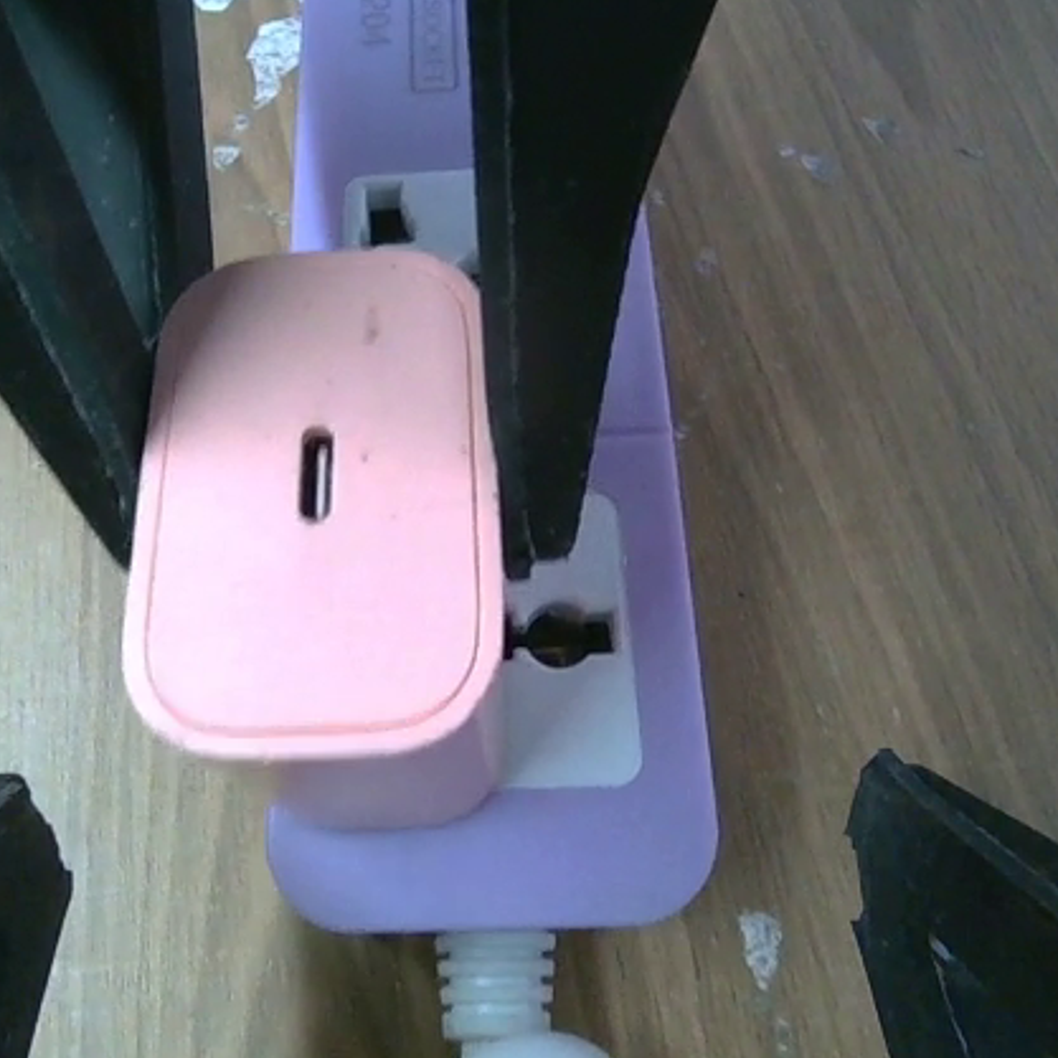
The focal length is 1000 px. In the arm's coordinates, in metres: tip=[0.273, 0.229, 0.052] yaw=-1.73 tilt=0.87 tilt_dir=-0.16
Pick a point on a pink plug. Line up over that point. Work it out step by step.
Pink plug: pixel (313, 605)
Where the gripper would land: (455, 829)
Gap right in the image ≈ -0.010 m
Gap up in the image ≈ 0.013 m
Image right, in the arm's axes = (cos(yaw), sin(yaw)) = (cos(-1.73), sin(-1.73)) = (-0.159, -0.987)
Image up, in the arm's axes = (-sin(yaw), cos(yaw)) = (0.987, -0.159)
Move = gap right × image right + gap up × image up = -0.010 × (-0.159, -0.987) + 0.013 × (0.987, -0.159) = (0.014, 0.008) m
Target = tip + move = (0.273, 0.229) + (0.014, 0.008) = (0.287, 0.237) m
Distance to move = √(0.014² + 0.008²) = 0.016 m
Lined up to begin with (within 0.02 m)? 0.016 < 0.02, so yes
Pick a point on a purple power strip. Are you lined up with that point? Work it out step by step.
Purple power strip: pixel (544, 858)
Where the gripper would land: (455, 829)
Gap right in the image ≈ 0.008 m
Gap up in the image ≈ -0.002 m
Image right, in the arm's axes = (cos(yaw), sin(yaw)) = (cos(-1.73), sin(-1.73)) = (-0.159, -0.987)
Image up, in the arm's axes = (-sin(yaw), cos(yaw)) = (0.987, -0.159)
Move = gap right × image right + gap up × image up = 0.008 × (-0.159, -0.987) + (-0.002) × (0.987, -0.159) = (-0.003, -0.008) m
Target = tip + move = (0.273, 0.229) + (-0.003, -0.008) = (0.270, 0.221) m
Distance to move = √((-0.003)² + (-0.008)²) = 0.009 m
Lined up (within 0.02 m)? 0.009 < 0.02, so yes
